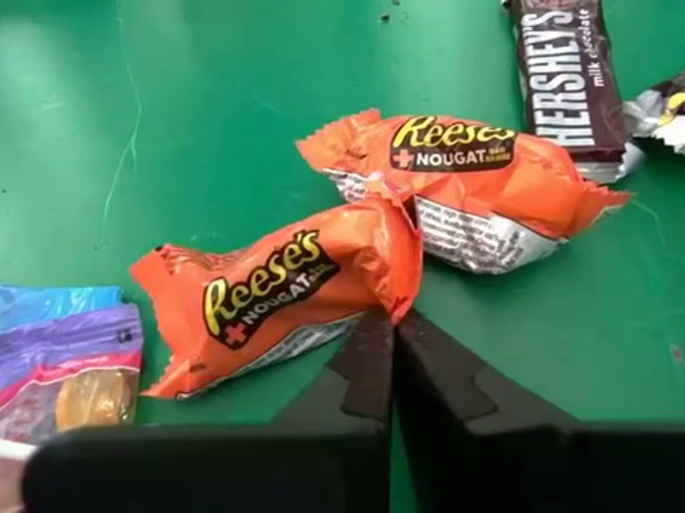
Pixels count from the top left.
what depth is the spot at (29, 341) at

0.12 meters.

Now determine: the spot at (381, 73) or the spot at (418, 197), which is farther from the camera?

The spot at (381, 73).

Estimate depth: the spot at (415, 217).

0.11 meters.

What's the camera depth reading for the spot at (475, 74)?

0.15 meters.

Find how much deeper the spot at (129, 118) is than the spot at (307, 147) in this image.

0.05 meters.

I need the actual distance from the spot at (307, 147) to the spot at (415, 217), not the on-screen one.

0.03 meters.

